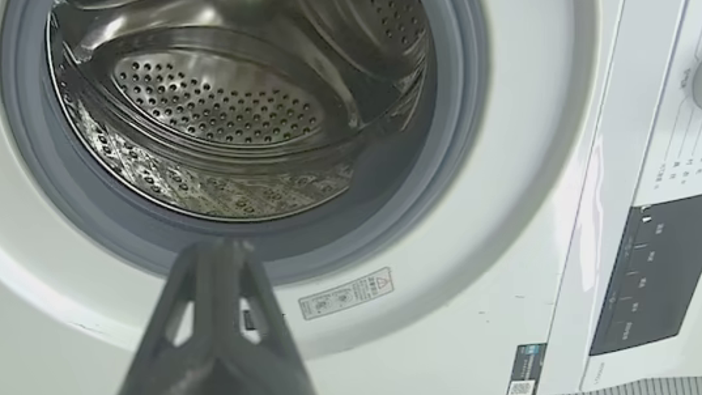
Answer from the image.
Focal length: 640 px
Operator: Quick check: how far is the point at x=467, y=132 from the point at x=686, y=168 in millimeters? No need to be exact.
Robot: around 164 mm
Operator: What is the depth value of the point at x=675, y=317 in millimeters? No need to be exact.
Robot: around 592 mm
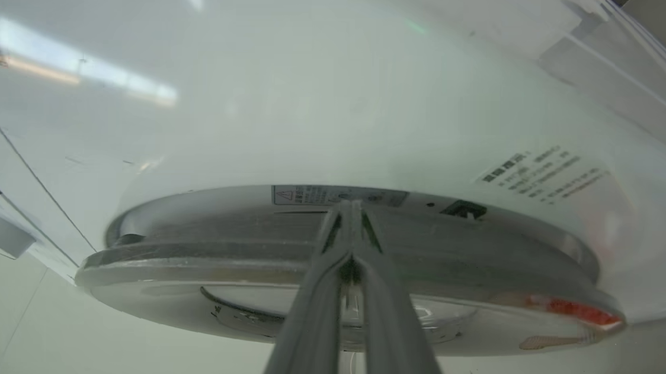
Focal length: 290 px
Operator: Quick check: how far is the point at x=445, y=166 from the point at x=233, y=75 in millimeters? No need to be exact.
Robot: around 95 mm
Operator: What is the depth value of the point at x=233, y=75 in millimeters? No need to be exact.
Robot: around 103 mm
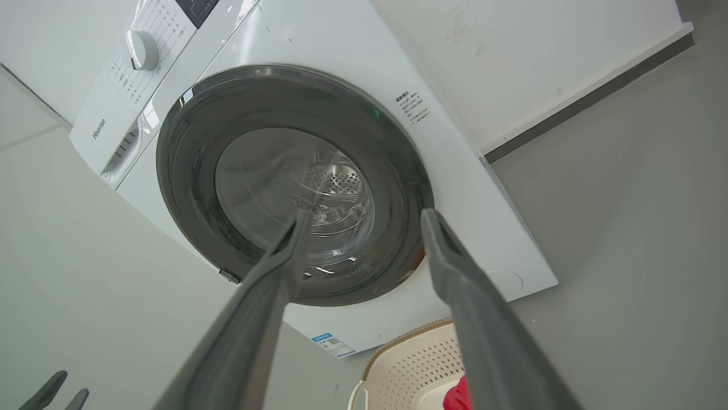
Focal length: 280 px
Operator: Quick check: how far is the point at x=203, y=164 from the point at x=383, y=354 in millimeters? No need to be exact.
Robot: around 503 mm
Operator: What is the depth value of the point at x=127, y=83 in millimeters? No need to be exact.
Robot: around 453 mm
